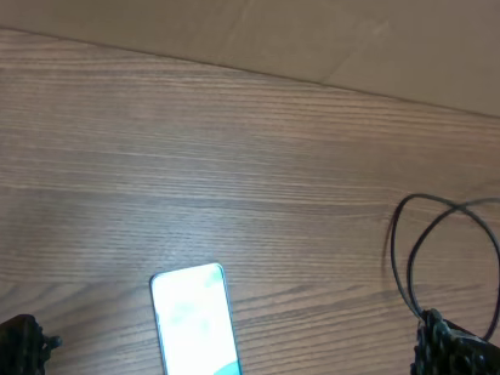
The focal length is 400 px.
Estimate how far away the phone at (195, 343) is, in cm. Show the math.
Actual span ≈ 7.3 cm
Edges: (161, 350), (233, 337)
Span in the image = sqrt((233 - 161)^2 + (350 - 337)^2) = 73 px
Depth = focal length * actual span / span in the image = 400 * 7.3 / 73 = 40.0 cm
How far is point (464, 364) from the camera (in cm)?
7.8
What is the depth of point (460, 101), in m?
0.57
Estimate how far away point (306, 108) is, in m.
0.50
